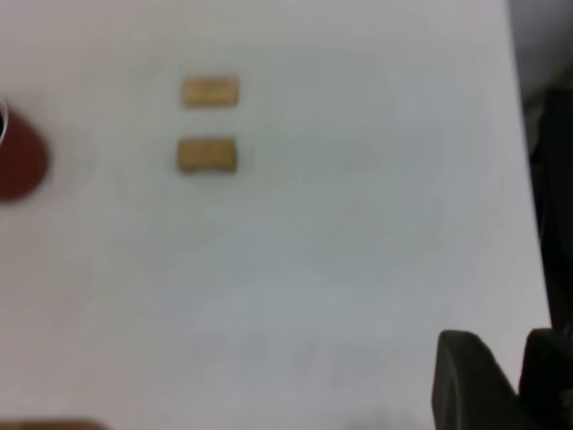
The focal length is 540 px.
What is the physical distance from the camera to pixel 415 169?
0.584 m

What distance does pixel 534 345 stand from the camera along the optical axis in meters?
0.120

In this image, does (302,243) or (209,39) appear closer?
(302,243)

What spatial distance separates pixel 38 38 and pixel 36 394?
39.9 centimetres

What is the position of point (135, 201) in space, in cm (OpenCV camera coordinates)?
(-15.5, -2.0, 58.1)

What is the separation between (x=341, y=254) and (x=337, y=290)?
0.123ft

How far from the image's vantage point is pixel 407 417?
1.669 feet

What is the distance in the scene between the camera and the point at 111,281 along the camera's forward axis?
55.6 centimetres

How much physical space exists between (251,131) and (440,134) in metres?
0.207

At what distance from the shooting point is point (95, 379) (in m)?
0.527

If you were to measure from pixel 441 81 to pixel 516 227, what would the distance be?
18.1cm

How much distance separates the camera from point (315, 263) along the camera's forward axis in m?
0.556

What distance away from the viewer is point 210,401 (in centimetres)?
51.8

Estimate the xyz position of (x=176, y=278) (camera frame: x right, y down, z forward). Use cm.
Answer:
(-10.7, 6.0, 55.6)

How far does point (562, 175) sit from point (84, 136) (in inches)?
23.45

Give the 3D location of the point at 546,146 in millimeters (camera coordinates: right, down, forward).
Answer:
(354, -98, 735)

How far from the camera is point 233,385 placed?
52.2 cm

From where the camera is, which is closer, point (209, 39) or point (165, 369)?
point (165, 369)

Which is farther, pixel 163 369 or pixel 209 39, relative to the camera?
pixel 209 39

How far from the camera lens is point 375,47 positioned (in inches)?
24.68

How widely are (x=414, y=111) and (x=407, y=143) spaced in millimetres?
39
